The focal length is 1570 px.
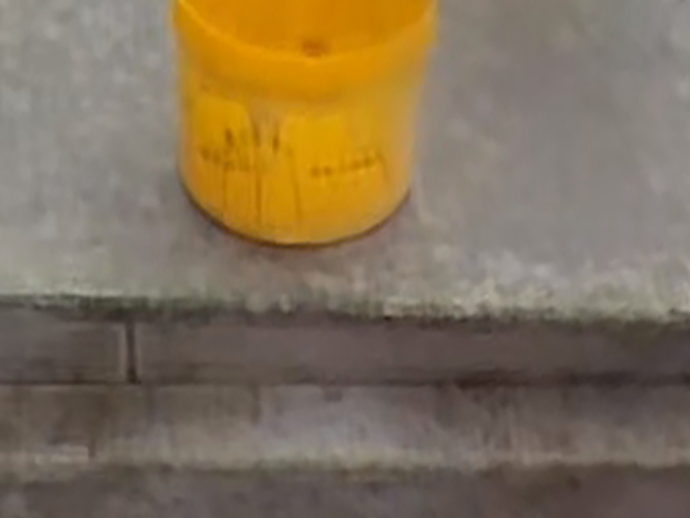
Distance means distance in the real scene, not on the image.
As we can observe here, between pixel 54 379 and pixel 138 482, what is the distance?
0.06 m

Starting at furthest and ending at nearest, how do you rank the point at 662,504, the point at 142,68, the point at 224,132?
the point at 142,68, the point at 662,504, the point at 224,132

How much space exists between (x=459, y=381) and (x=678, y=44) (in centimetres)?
18.2

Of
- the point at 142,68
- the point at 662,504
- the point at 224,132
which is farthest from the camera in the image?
the point at 142,68

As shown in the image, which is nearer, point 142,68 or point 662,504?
point 662,504

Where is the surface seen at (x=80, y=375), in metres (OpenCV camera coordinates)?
(-0.103, 0.046, 0.608)

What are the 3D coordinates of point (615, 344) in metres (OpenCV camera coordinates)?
(0.099, 0.032, 0.578)

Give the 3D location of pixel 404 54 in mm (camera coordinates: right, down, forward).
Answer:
(21, -71, 551)

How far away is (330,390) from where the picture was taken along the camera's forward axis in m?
0.60

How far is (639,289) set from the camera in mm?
583

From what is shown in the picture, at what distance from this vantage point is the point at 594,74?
2.108 feet

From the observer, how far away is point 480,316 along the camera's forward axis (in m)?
0.57

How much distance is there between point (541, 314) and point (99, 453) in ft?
0.56

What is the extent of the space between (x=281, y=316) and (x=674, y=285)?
14.6 centimetres

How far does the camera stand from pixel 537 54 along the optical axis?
26.07 inches

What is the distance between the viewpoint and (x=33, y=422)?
0.58 metres

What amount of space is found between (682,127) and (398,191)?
0.12 metres

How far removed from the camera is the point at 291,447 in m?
0.58

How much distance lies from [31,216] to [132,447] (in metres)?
0.10

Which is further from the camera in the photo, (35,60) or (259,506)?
(35,60)

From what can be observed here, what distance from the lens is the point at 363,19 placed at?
610 millimetres

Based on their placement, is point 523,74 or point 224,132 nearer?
point 224,132

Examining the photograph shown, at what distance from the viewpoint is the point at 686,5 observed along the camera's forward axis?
69.8 cm
